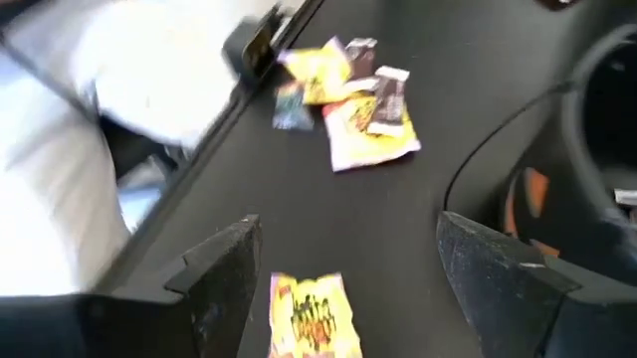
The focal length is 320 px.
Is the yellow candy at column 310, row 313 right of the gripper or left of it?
Left!
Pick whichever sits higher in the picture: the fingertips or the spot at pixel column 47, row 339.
In the picture, the fingertips appear higher than the spot at pixel column 47, row 339.
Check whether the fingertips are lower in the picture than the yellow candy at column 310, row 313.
No.
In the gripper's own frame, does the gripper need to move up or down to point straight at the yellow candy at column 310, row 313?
The gripper should go down.
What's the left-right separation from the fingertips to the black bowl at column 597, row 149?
Around 21.3 cm to the right.
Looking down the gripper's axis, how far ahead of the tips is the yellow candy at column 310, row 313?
9.2 cm in the pointing direction.
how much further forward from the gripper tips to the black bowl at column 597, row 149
Roughly 15.2 cm.
